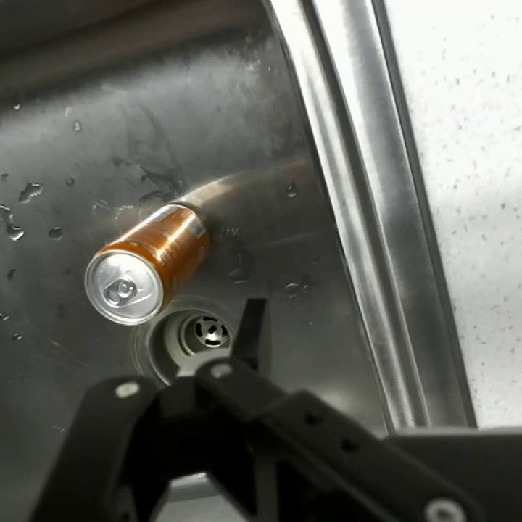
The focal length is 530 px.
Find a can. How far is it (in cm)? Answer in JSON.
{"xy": [142, 265], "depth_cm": 34.5}
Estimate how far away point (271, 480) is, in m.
0.100
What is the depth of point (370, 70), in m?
0.264
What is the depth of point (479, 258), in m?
0.292
